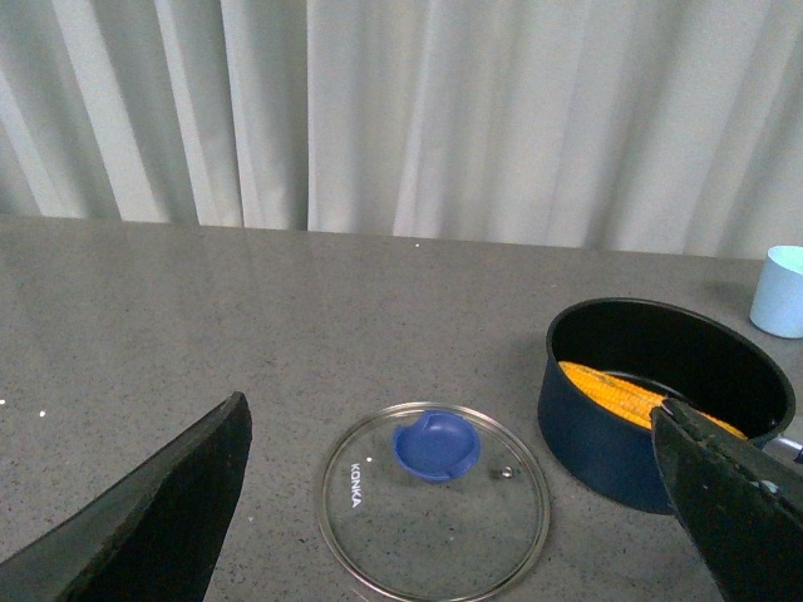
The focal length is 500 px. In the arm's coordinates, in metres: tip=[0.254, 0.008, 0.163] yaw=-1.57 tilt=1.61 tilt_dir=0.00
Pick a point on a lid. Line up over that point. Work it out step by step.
Lid: pixel (433, 503)
Going straight down, the gripper lands: below the picture
Gap right in the picture ≈ 0.022 m
Gap up in the picture ≈ 0.168 m
Picture right, in the arm's axes = (cos(yaw), sin(yaw)) = (cos(-1.57), sin(-1.57)) = (0.001, -1.000)
Picture up, in the arm's axes = (-sin(yaw), cos(yaw)) = (1.000, 0.001)
Move = gap right × picture right + gap up × picture up = 0.022 × (0.001, -1.000) + 0.168 × (1.000, 0.001) = (0.168, -0.022) m
New position = tip + move = (0.254, 0.008) + (0.168, -0.022) = (0.422, -0.014) m
Distance to move = √(0.168² + (-0.022)²) = 0.169 m
Lined up before moving (within 0.02 m)? 0.169 ≥ 0.02, so no
